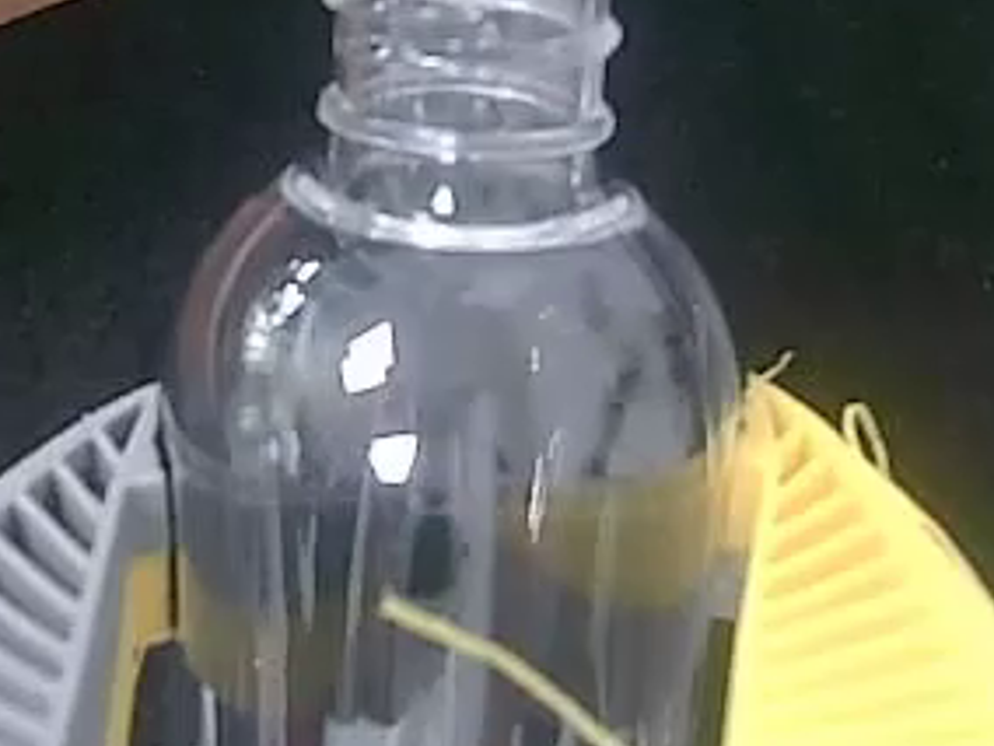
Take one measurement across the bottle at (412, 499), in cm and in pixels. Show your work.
True span ≈ 4.0 cm
Edges: (174, 496), (720, 505)
Apparent span = √((720 - 174)² + (505 - 496)²) = 546 px
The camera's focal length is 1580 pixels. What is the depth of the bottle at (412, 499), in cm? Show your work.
Distance from the camera = focal length · true span / apparent span = 1580 · 4.0 / 546 = 11.6 cm
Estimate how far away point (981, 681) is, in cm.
9.6
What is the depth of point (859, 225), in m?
0.243
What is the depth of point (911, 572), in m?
0.107
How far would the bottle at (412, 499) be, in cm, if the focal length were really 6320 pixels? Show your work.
Distance from the camera = focal length · true span / apparent span = 6320 · 4.0 / 546 = 46.3 cm
